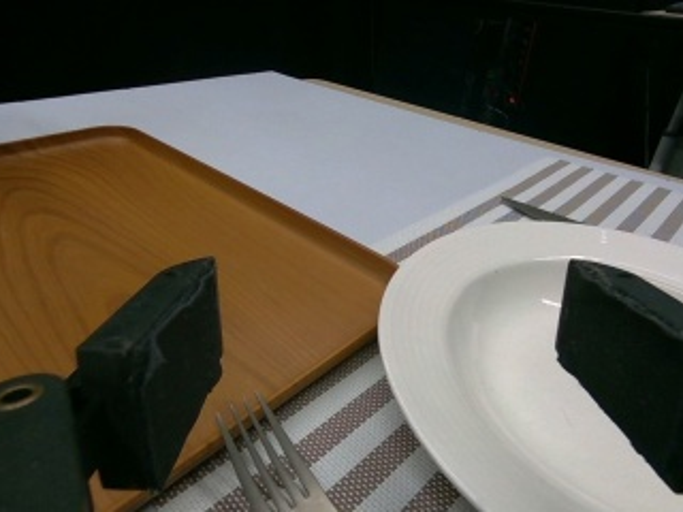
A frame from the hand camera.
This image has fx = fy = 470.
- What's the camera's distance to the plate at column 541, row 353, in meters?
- 0.222 m.
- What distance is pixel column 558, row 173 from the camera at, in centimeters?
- I'd estimate 43.1 cm.
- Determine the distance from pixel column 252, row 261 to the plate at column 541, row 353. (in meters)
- It comes to 0.166 m.
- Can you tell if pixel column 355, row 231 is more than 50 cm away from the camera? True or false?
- false
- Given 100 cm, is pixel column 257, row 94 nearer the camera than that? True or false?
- true
